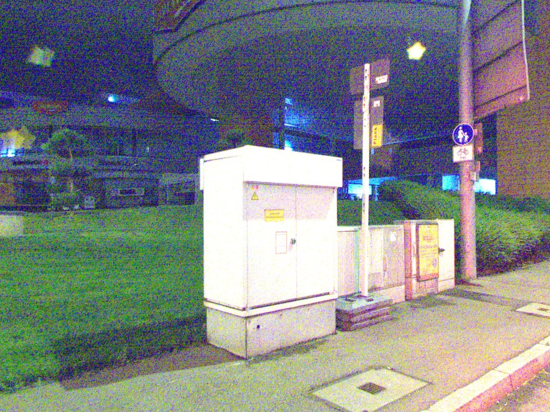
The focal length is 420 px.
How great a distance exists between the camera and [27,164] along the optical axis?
1924 inches

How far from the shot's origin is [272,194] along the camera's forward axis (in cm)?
413

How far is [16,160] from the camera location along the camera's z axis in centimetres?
4932

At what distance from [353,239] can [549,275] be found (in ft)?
17.8

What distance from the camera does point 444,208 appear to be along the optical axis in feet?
38.0

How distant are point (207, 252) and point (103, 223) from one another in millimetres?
7165

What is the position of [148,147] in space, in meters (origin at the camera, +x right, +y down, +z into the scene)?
(-17.99, -7.99, 61.39)

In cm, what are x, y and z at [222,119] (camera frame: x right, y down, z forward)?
(-607, -964, 4952)

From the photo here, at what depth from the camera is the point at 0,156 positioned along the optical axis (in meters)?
50.3

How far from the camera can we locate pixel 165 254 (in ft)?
24.1

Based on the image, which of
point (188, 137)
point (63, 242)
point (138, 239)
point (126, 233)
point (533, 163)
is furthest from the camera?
point (188, 137)

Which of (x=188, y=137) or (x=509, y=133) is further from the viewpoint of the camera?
(x=188, y=137)

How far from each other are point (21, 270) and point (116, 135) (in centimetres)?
4696

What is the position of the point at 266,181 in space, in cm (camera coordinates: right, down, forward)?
(-8, -22, 407)

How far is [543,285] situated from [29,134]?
60.8 meters

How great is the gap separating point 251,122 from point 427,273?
40136 millimetres

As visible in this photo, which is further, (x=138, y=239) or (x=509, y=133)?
(x=509, y=133)

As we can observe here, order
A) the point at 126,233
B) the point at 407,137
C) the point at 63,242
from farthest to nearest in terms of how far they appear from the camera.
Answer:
the point at 407,137 → the point at 126,233 → the point at 63,242

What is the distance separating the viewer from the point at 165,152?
6305 centimetres

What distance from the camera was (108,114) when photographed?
4913 cm

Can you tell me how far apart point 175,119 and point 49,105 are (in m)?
13.6

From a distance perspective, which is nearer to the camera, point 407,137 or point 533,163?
point 533,163

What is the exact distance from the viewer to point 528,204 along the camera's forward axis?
2010cm
